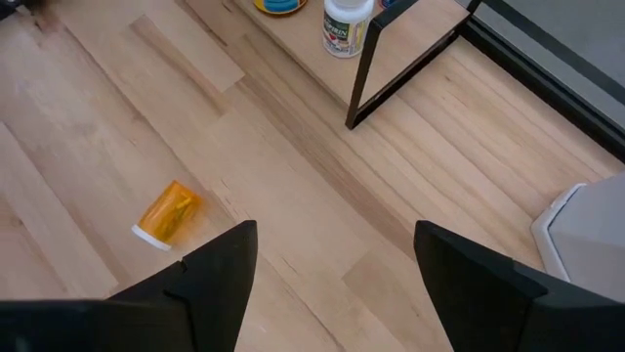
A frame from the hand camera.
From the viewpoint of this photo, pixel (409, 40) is 14.8 inches away.
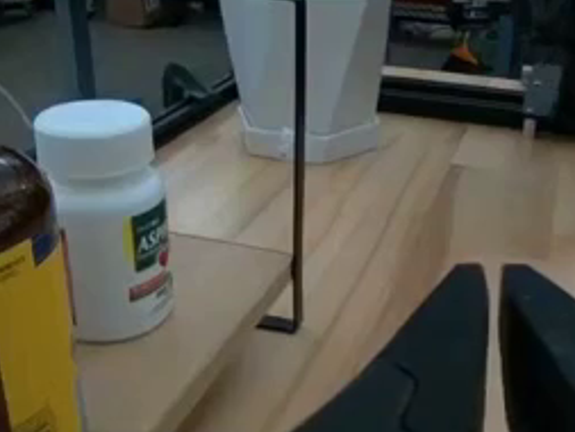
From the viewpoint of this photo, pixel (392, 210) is 21.4 inches away.
